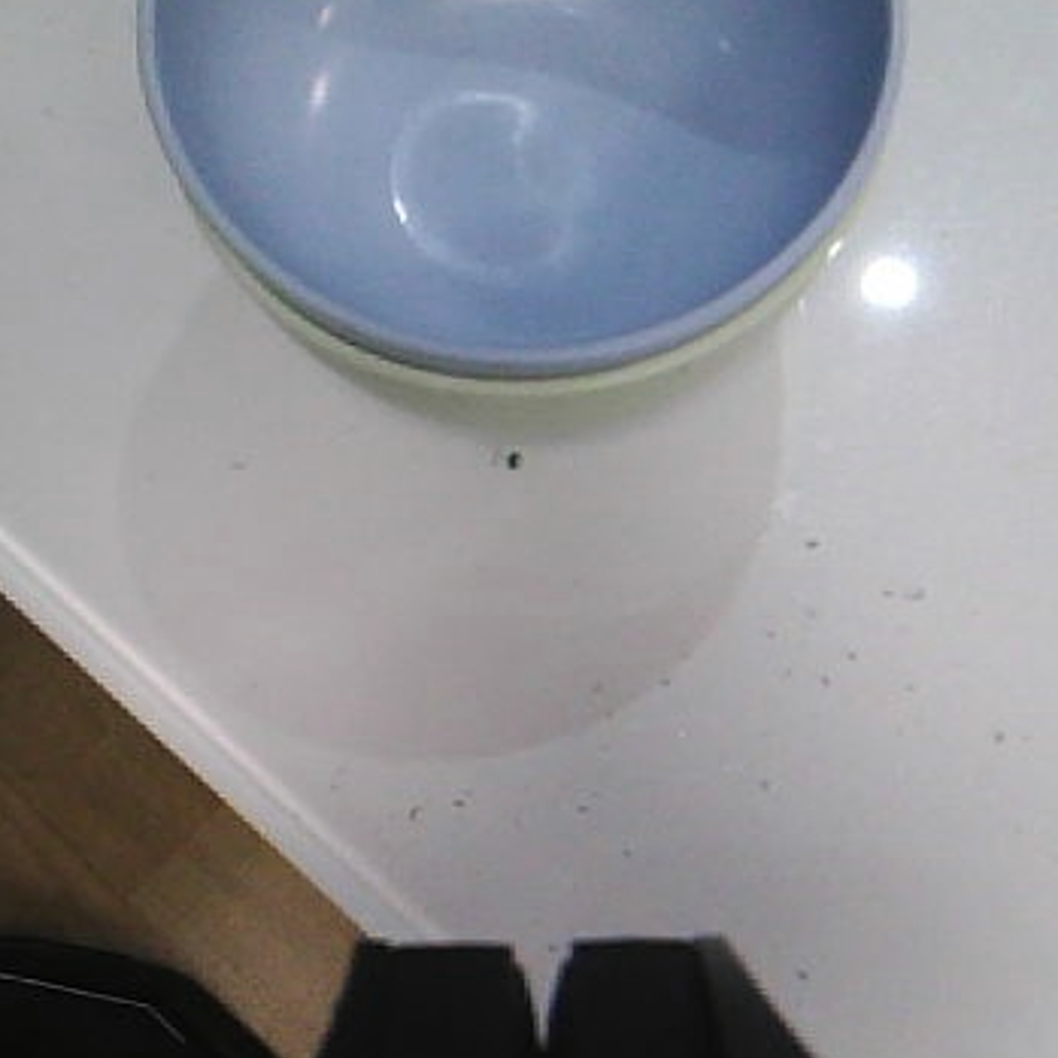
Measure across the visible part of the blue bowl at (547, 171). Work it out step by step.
Actual size ≈ 12.2 cm
Opposite edges: (177, 169), (859, 169)
Size in the image = 859 - 177 = 682 px
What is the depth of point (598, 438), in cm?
32.5
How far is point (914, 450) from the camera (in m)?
0.321
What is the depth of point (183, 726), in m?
0.308
